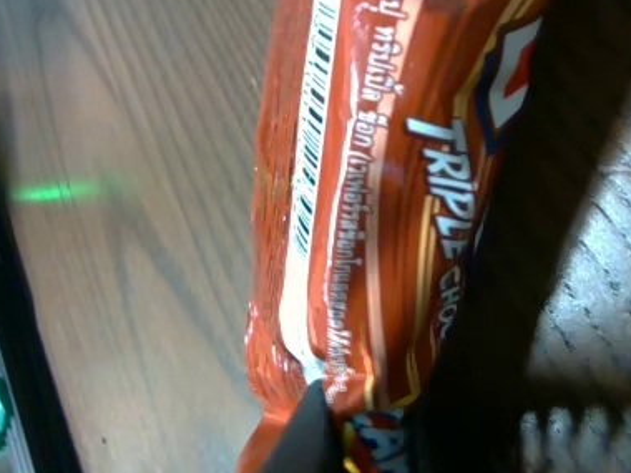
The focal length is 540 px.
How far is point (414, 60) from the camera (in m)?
0.064
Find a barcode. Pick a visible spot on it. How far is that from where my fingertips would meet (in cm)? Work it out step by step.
Where the fingertips would meet: at (370, 422), depth ≈ 9.5 cm
Barcode: at (322, 22), depth ≈ 6.9 cm
Ahead = object depth − fingertip depth = 6.9 − 9.5 = -2.6 cm
Right of the fingertips ≈ -0.6 cm
Down from the fingertips ≈ -6.1 cm
Total distance = √(ahead² + right² + down²) = √((-2.6)² + (-0.6)² + (-6.1)²) = 6.7 cm
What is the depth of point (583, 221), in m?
0.072
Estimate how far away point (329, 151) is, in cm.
7.2
